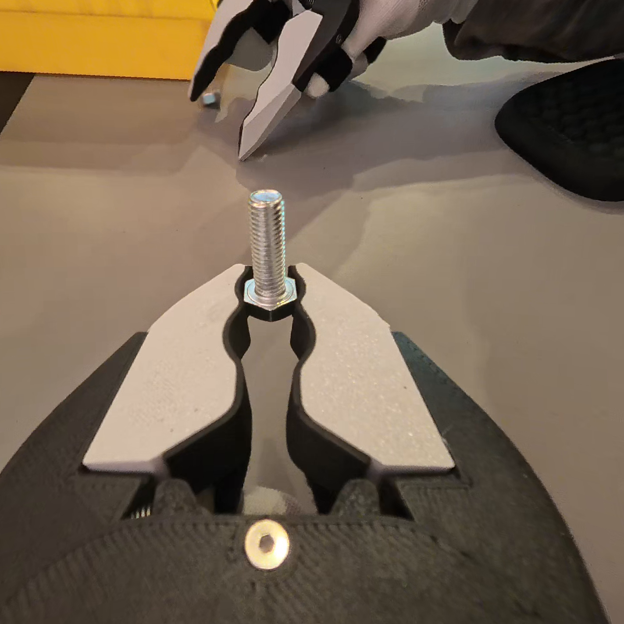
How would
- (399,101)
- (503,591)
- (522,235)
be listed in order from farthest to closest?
(399,101) > (522,235) > (503,591)

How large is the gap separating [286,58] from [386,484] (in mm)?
258

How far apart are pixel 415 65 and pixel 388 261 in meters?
0.24

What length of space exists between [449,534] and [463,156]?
11.96 inches

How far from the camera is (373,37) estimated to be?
24.4 centimetres

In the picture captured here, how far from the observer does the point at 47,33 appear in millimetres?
254

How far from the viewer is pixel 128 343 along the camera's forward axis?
0.09 meters

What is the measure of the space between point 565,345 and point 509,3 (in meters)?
0.24

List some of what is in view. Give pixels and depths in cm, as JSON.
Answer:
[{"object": "small silver nut", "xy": [209, 99], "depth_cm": 29.7}, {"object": "black cushion", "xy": [600, 129], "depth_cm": 29.6}, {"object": "grey table", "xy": [486, 334], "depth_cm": 22.2}, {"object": "silver bolt", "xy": [267, 243], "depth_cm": 9.3}]

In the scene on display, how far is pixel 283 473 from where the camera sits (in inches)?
6.77

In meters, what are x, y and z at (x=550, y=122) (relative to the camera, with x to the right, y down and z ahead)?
(0.181, -0.148, 0.294)

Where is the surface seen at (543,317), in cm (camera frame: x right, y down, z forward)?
(13.6, 0.3, 23.2)

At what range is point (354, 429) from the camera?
7.1 cm

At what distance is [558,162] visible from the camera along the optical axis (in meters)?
0.28

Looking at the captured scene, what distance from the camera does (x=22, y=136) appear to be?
0.26 metres

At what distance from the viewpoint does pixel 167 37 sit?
265mm

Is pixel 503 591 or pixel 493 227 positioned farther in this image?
pixel 493 227
